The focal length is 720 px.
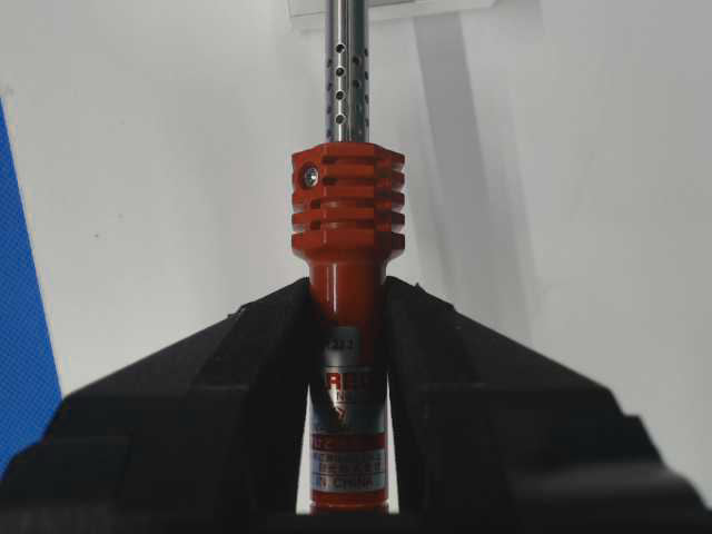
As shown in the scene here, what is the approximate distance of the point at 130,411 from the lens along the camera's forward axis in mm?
77

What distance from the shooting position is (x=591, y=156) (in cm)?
20.3

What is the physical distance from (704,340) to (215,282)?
0.466ft

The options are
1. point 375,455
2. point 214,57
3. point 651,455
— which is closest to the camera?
point 651,455

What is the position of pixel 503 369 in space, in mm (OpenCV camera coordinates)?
(19, 11, 90)

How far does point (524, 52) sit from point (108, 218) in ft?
0.411

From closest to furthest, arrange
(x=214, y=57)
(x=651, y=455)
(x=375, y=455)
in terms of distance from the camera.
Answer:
(x=651, y=455) < (x=375, y=455) < (x=214, y=57)

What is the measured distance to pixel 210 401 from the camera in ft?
0.257

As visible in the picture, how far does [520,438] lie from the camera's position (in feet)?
0.239

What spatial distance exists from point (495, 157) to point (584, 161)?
0.083 feet

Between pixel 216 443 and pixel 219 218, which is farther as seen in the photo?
pixel 219 218

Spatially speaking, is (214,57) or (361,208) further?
(214,57)

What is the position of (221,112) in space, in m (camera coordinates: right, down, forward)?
(-0.036, -0.046, 0.201)

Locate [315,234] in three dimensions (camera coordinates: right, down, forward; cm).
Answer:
(-0.7, -0.9, 14.6)

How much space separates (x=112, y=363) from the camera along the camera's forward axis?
0.684 feet

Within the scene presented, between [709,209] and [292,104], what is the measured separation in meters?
0.122

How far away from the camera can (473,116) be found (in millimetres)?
202

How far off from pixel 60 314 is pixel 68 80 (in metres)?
0.066

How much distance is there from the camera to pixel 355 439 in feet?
0.463

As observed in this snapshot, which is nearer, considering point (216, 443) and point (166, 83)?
point (216, 443)

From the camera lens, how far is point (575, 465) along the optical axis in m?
0.069

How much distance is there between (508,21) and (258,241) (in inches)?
3.65

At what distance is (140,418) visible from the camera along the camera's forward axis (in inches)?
2.99
